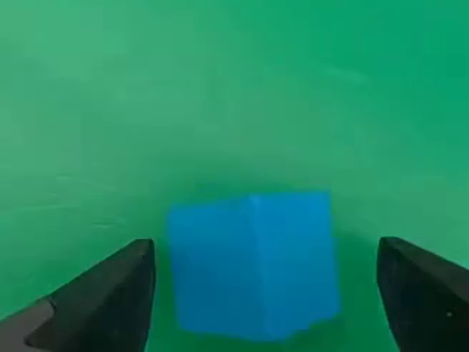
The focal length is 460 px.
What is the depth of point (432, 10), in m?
0.120
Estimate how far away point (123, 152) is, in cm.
11.6
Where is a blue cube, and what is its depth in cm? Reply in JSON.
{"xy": [252, 265], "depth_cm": 9.5}
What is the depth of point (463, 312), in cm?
7.3
